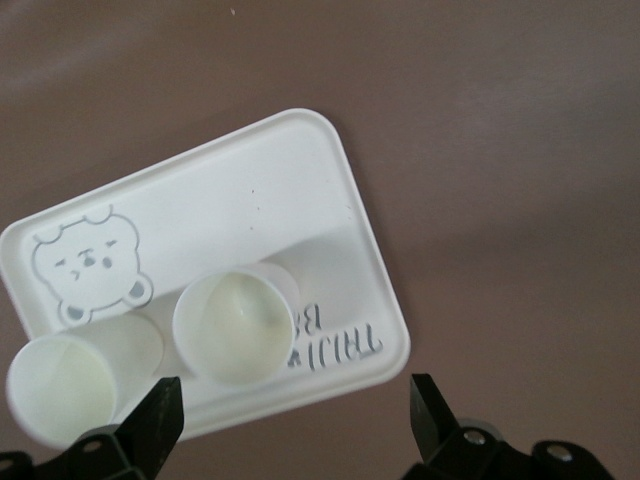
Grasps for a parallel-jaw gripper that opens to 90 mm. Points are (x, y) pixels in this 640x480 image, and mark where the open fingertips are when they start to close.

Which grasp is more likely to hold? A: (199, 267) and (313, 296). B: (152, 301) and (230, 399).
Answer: A

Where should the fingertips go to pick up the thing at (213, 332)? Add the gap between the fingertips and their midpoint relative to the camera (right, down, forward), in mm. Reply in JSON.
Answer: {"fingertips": [[210, 266], [293, 351]], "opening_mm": 90, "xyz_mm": [-53, 51, 291]}

